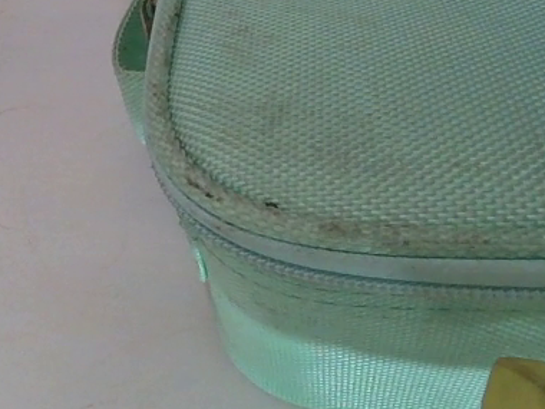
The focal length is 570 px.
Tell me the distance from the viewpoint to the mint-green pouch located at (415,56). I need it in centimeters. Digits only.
11.6
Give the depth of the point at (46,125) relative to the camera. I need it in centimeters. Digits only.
23.7
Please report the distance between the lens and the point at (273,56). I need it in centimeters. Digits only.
11.9
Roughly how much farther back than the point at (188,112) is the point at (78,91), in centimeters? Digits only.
14.0
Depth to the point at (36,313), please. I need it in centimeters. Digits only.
18.3
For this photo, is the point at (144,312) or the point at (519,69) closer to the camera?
point at (519,69)
